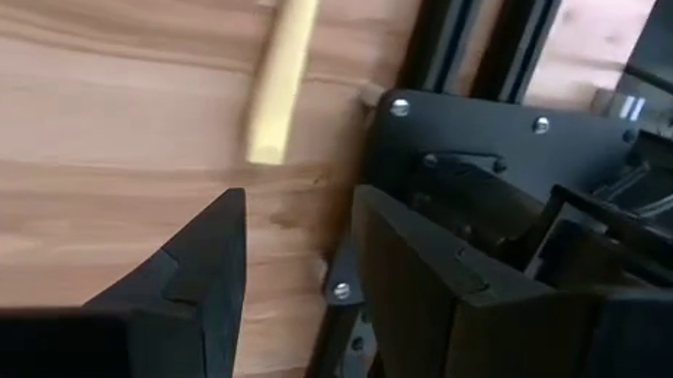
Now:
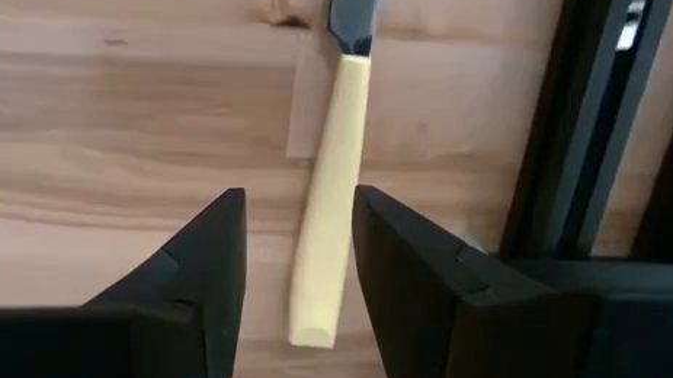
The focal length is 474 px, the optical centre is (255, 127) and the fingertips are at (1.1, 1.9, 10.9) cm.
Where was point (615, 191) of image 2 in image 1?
[463, 61]
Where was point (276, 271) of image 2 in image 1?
[235, 106]
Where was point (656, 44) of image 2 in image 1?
out of view
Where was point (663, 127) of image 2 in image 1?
[491, 18]
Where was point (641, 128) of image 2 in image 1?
[481, 17]
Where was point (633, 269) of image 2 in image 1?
[469, 105]
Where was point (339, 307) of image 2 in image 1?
[286, 132]
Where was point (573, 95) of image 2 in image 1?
out of view
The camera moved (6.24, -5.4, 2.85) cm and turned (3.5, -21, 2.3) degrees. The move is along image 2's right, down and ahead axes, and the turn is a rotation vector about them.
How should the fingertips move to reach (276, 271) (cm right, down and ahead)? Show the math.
Same point in image 1: (235, 106)
Lens distortion: small
With the camera's turn undone = (235, 106) rotated by (-3.5, 21, -2.3) degrees = (414, 132)
Shift in y = 132 - 271 = -139 px
Pixels from centre = 132 - 127 = 5 px
Depth = (focal length * move down - pixels from centre * move ahead) / shift = (474 * (-5.4) - 5 * 2.85) / (-139) = (-2559.6 - 14.25) / (-139) = -2573.85 / (-139) = 18.5 cm
Right of the camera = (x - centre x) * depth / focal length = (276 - 255) * 18.5 / 474 = 0.8 cm
Down from the camera = (y - centre y) * depth / focal length = (271 - 127) * 18.5 / 474 = 5.6 cm
Offset = (right, down, depth) - fingertips = (0.8, 5.6, 18.5) - (1.1, 1.9, 10.9) = (-0.3, 3.7, 7.6) cm
Between the fingers? no
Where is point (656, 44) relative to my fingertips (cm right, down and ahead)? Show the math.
Same point in image 1: out of view, so can't triangulate
Depth: about 14.4 cm
Right of the camera = (x - centre x) * depth / focal length = (656 - 255) * 14.4 / 474 = 12.2 cm
Down from the camera = (y - centre y) * depth / focal length = (44 - 127) * 14.4 / 474 = -2.5 cm
Offset = (right, down, depth) - fingertips = (12.2, -2.5, 14.4) - (1.1, 1.9, 10.9) = (11.1, -4.4, 3.5) cm
Between the fingers? no
